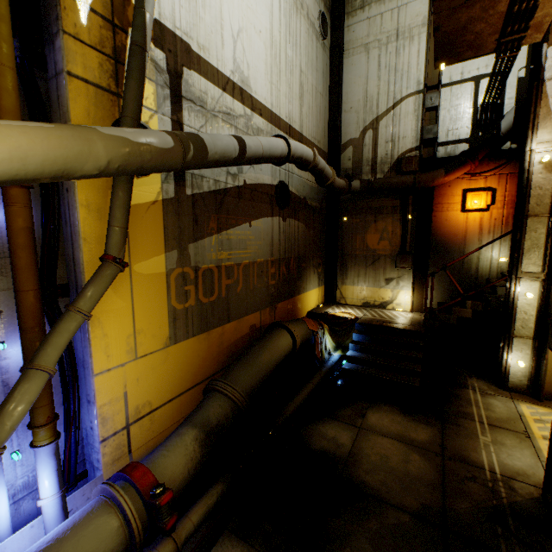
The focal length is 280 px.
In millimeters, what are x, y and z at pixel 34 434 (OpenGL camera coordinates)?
(-3078, -2020, -3523)

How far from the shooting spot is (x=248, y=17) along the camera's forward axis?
6.45m

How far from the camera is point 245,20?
6.34 m

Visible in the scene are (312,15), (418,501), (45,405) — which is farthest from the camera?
(312,15)

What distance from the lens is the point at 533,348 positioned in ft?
22.5

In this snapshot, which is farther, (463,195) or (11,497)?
(463,195)

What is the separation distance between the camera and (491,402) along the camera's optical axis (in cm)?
671

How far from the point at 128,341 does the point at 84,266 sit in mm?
1339

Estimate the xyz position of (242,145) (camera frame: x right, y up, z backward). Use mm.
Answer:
(-559, 2199, -4645)

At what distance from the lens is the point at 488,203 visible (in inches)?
350

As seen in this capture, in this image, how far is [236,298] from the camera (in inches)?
266

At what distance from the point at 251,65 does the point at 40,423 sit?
7.99 m

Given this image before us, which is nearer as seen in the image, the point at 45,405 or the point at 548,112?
the point at 45,405

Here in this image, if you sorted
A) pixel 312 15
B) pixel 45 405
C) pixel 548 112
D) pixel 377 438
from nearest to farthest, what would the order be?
pixel 45 405 → pixel 377 438 → pixel 548 112 → pixel 312 15

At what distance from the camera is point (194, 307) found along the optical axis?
5578 millimetres

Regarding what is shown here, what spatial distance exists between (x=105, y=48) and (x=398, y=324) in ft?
30.8

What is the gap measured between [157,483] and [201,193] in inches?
188

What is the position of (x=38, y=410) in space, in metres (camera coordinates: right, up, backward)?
(-3.01, -1.71, -3.49)

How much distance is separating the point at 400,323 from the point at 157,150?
27.8 ft

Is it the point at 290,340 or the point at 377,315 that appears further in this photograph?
the point at 377,315

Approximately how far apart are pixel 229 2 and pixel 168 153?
4977 mm

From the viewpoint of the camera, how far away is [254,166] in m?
7.04

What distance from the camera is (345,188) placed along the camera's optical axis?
9703mm
